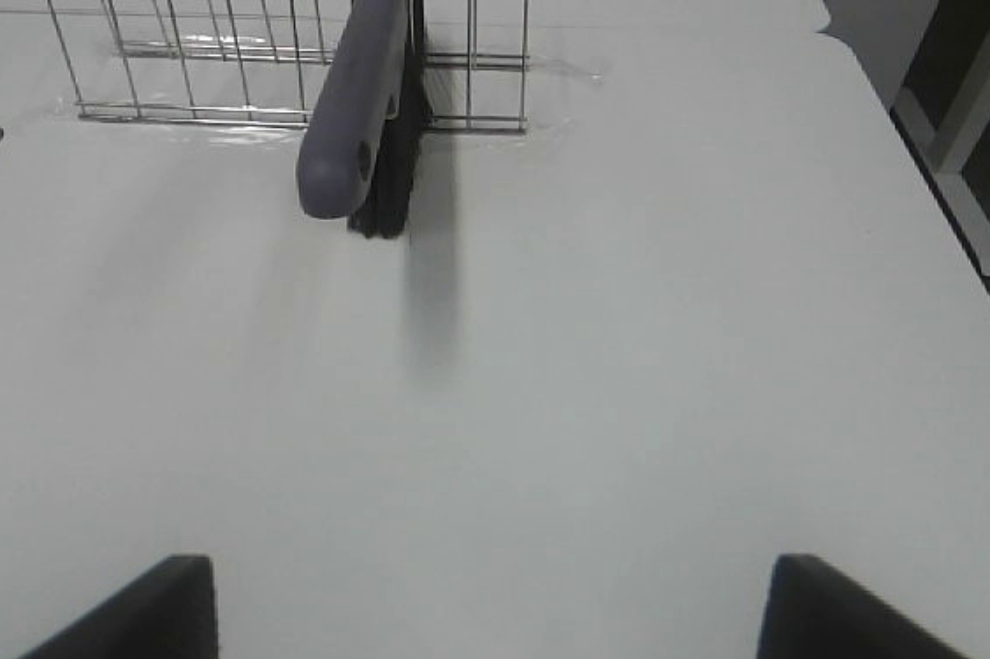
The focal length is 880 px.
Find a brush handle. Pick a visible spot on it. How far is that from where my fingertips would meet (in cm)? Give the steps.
Where the fingertips would meet: pixel (492, 619), depth ≈ 12.0 cm
Brush handle: pixel (359, 95), depth ≈ 39.9 cm
Forward = object depth − fingertip depth = 39.9 − 12.0 = 27.9 cm
Right of the fingertips ≈ -5.9 cm
Down from the fingertips ≈ -16.5 cm
Distance = √(forward² + right² + down²) = √(27.9² + (-5.9)² + (-16.5)²) = 32.9 cm
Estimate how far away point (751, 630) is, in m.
0.364
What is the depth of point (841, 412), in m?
0.443
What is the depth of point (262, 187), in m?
0.549
